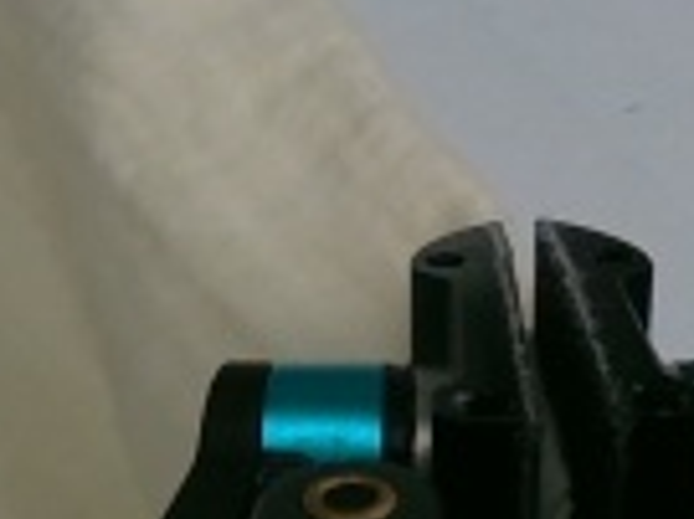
Work out how far the surface at (x=640, y=59) is from the surface at (x=670, y=218). A rough figure will do.
Answer:
5cm
Could you figure out which of the surface at (x=568, y=187) and the surface at (x=331, y=95) is farther away?
Answer:
the surface at (x=568, y=187)
How far back from the lens is the surface at (x=583, y=459)? A rough figure will do.
Answer:
8cm
I want to know how far the surface at (x=583, y=459) is from the surface at (x=33, y=418). A rough figure will do.
Answer:
10cm
